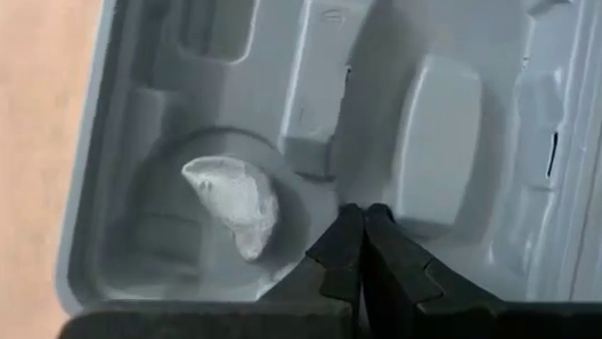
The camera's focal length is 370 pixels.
The depth of point (83, 93) is 0.098 m.
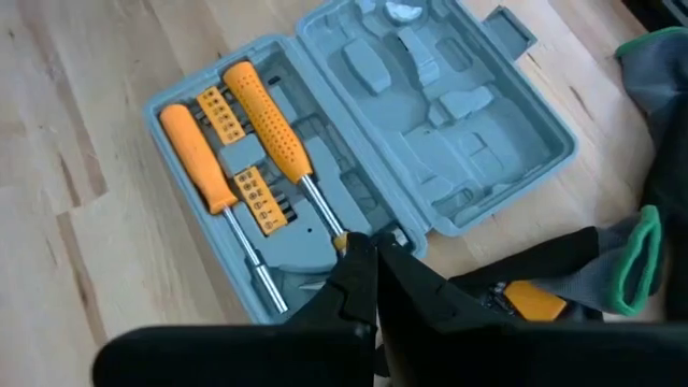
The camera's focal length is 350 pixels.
The depth of the hinge located at (420, 224) is 0.224 m.
